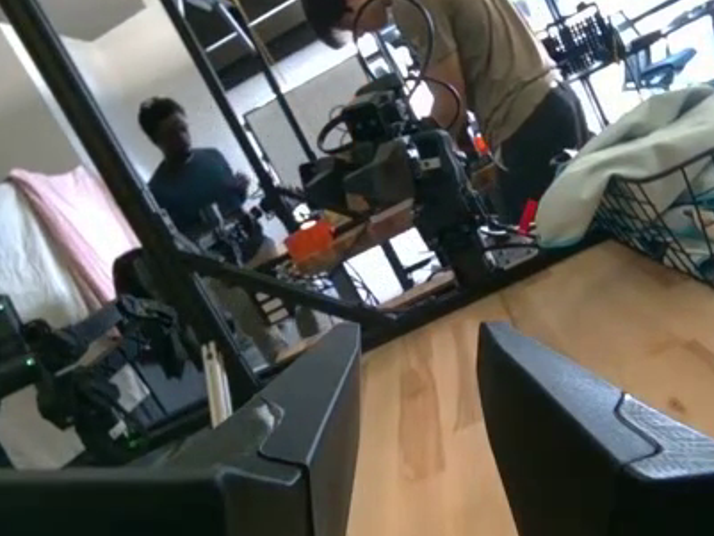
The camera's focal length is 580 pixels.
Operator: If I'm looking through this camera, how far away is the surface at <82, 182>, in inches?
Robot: Estimated at 142.8 inches.
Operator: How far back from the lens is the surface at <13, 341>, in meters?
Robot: Roughly 0.807 meters from the viewpoint.
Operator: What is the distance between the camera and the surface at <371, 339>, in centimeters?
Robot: Estimated at 79.0 centimeters.
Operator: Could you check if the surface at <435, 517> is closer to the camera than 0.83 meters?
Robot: yes
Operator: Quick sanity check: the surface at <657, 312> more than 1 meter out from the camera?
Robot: no
